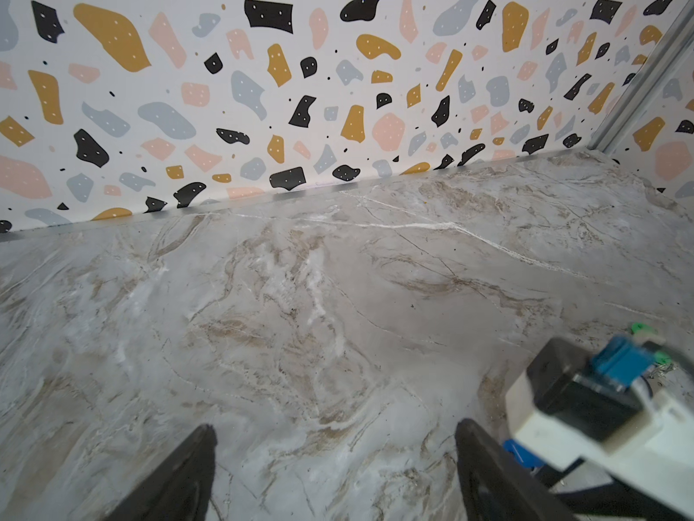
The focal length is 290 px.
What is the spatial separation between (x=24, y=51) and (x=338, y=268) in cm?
37.5

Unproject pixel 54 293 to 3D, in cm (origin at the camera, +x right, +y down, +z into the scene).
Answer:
(-33.1, 3.5, 31.0)

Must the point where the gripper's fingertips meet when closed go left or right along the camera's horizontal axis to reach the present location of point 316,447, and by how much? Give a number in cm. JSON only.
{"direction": "left", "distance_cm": 2.1}

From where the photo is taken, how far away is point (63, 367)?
261 mm

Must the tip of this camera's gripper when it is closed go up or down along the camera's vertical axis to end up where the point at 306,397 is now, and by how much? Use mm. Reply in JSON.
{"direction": "down", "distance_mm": 65}

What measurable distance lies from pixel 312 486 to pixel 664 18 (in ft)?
2.676

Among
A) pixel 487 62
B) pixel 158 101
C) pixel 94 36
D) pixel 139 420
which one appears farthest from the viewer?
pixel 487 62

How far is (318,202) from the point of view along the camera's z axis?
448 millimetres

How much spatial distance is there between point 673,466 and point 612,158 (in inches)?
28.98

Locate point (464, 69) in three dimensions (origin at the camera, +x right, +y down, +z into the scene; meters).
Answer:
(0.174, -0.265, 0.458)

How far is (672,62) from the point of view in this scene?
0.550m

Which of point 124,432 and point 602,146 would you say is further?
point 602,146

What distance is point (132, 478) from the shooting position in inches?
8.45

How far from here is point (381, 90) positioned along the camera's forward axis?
0.436 metres

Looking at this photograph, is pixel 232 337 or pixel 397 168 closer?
pixel 232 337

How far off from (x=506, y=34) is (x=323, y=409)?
530 mm

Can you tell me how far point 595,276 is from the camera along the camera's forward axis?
15.82 inches

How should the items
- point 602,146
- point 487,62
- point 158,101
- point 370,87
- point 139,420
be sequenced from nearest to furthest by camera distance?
1. point 139,420
2. point 158,101
3. point 370,87
4. point 487,62
5. point 602,146

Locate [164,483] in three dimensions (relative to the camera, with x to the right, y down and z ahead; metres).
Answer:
(-0.043, 0.049, 0.064)

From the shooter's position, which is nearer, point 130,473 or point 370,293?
point 130,473

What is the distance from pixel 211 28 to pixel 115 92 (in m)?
0.127

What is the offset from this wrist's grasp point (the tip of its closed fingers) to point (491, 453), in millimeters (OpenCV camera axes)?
(43, -8, -16)

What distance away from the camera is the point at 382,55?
40.5 cm

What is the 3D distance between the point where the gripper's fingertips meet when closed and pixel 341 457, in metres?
0.179

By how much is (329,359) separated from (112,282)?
268 millimetres

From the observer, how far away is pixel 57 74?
0.295m

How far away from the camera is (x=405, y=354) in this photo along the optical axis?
0.305 meters
